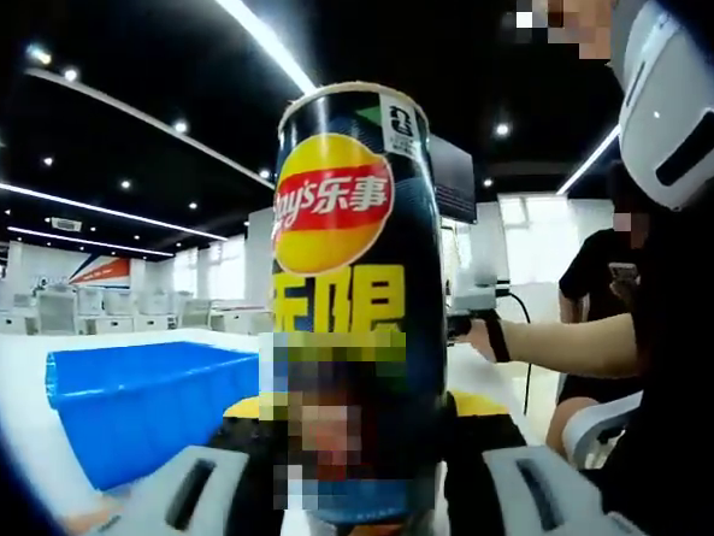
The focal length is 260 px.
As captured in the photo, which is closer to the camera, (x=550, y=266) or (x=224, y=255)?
(x=550, y=266)

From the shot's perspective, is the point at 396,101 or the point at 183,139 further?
the point at 183,139

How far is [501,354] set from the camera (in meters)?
0.301

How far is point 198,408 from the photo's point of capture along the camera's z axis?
15.8 centimetres

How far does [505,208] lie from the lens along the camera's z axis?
4.038m

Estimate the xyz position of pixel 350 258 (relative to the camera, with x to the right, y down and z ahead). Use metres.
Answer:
(-0.002, -0.003, 0.069)

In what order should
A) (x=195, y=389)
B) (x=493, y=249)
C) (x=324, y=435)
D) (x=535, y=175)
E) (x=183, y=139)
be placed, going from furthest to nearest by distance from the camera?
(x=493, y=249) → (x=535, y=175) → (x=183, y=139) → (x=195, y=389) → (x=324, y=435)

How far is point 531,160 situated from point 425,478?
4.287 meters

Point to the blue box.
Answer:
[141,402]

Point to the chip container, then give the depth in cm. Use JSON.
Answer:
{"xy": [355, 318], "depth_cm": 6.8}

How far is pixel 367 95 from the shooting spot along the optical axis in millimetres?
77

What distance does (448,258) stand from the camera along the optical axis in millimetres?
1011

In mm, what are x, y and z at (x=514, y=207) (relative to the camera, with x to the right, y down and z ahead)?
(2905, -1136, 3965)

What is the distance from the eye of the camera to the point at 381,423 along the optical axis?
64mm

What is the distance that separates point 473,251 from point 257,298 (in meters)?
4.003

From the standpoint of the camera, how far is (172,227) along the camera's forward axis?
4518mm

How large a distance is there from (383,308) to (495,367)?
383mm

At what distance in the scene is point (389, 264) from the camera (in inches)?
2.76

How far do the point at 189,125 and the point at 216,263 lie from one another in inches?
146.94
